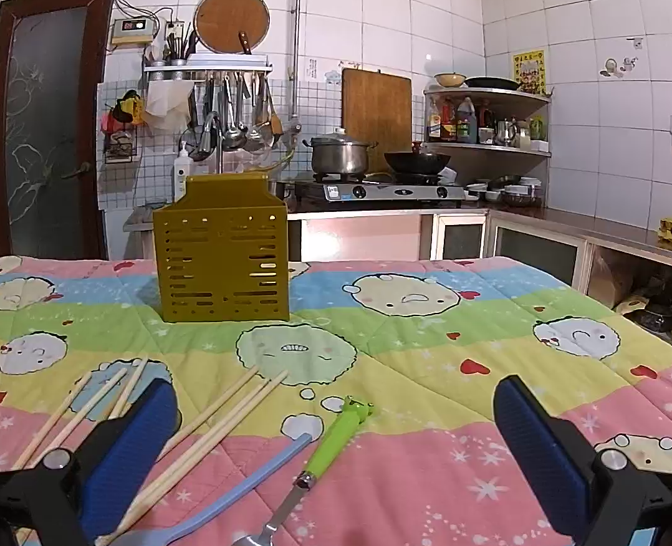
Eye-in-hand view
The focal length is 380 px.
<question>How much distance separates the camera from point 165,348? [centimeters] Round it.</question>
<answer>That's 35 cm.</answer>
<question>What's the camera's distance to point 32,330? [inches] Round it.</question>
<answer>It's about 14 in away.</answer>
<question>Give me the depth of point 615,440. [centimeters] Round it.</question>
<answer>Estimated at 20 cm.</answer>
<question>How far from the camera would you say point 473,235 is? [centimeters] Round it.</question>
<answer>Approximately 169 cm.</answer>
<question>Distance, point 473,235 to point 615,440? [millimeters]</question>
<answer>I'd say 1585 mm.</answer>
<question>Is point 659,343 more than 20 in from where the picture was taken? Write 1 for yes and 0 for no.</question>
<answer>0</answer>
